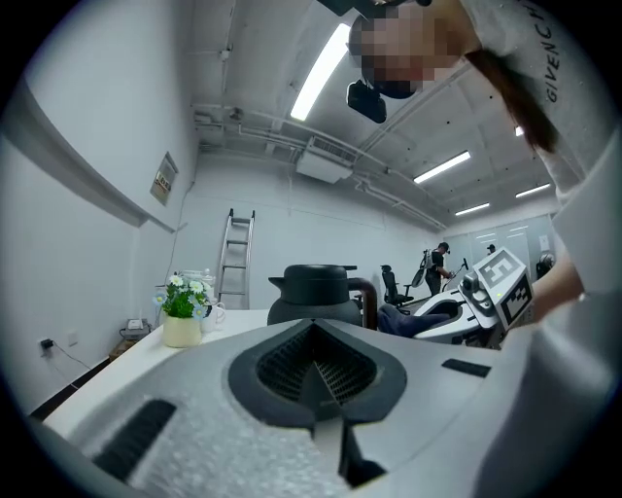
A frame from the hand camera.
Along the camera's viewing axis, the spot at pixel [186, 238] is 6 feet out.
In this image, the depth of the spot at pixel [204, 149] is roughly 7 feet.
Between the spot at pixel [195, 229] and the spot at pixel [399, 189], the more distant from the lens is the spot at pixel [399, 189].
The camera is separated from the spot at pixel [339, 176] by 9 feet.
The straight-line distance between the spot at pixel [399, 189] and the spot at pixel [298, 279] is 15 feet.
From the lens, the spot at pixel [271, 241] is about 8 feet away.
